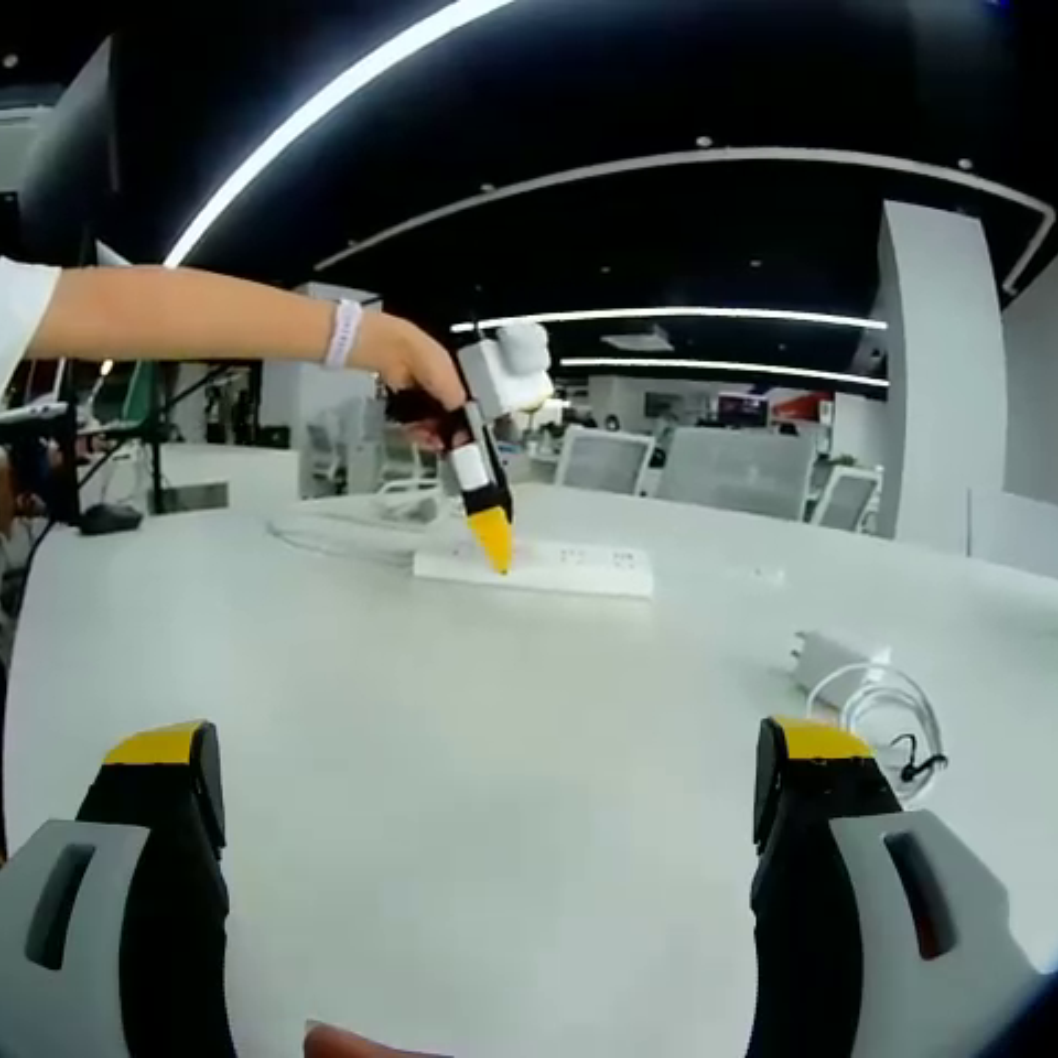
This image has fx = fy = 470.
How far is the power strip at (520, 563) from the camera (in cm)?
40.9
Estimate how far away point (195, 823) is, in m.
0.061
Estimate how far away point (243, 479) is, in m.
2.001
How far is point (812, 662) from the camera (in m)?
0.204
